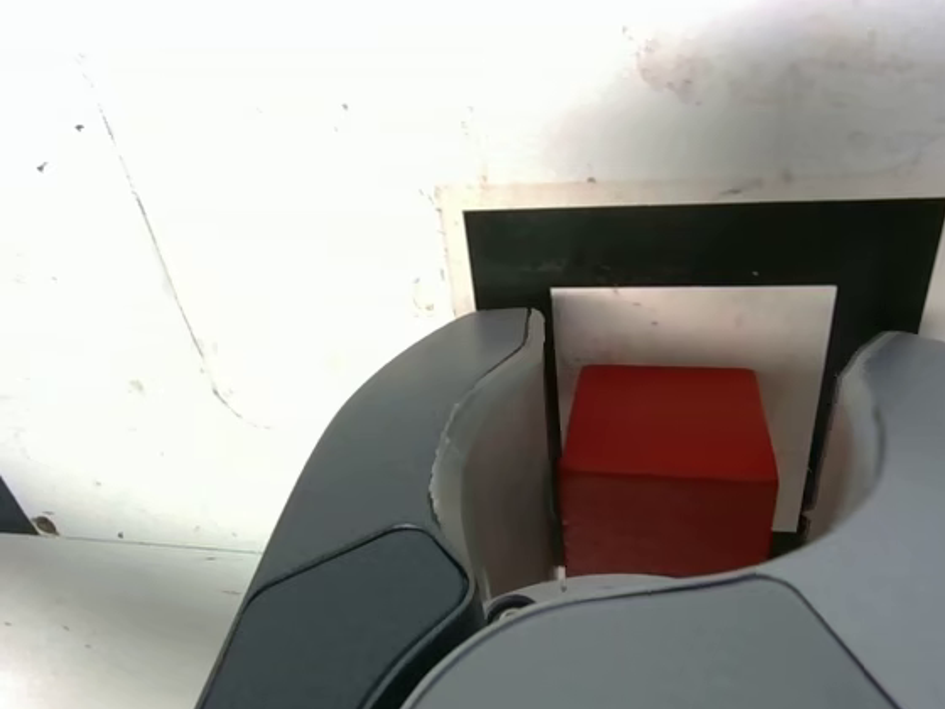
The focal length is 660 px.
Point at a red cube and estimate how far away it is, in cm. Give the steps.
Position in the image: (669, 465)
Edge pixels: (559, 471), (775, 471)
Apparent size = 775 − 559 = 216 px
Physical size ≈ 3.9 cm
Depth = focal length × physical size ÷ apparent size = 660 × 3.9 ÷ 216 = 11.9 cm
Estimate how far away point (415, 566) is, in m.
0.07
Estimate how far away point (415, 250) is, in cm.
15.0
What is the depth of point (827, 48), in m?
0.12
